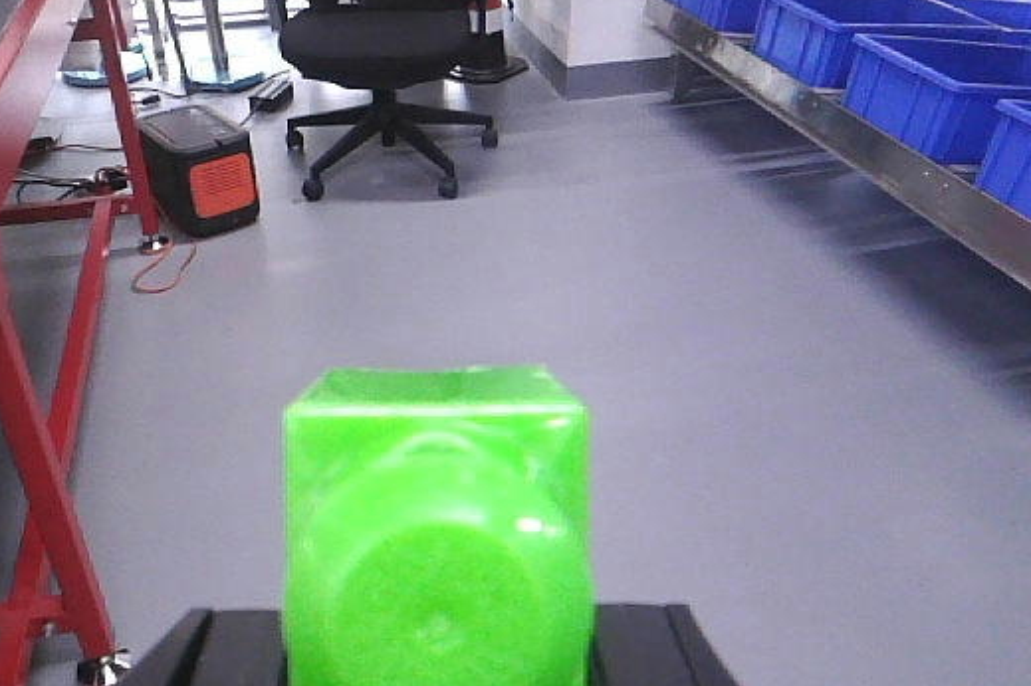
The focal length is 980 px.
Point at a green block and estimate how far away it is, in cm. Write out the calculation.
Position in the image: (435, 536)
Opposite edges: (284, 639), (591, 639)
Size in pixels = 591 - 284 = 307 px
Real size ≈ 3.0 cm
Depth = focal length × real size / size in pixels = 980 × 3.0 / 307 = 9.6 cm
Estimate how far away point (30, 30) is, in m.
1.389
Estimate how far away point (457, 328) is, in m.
2.136
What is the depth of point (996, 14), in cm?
250.9
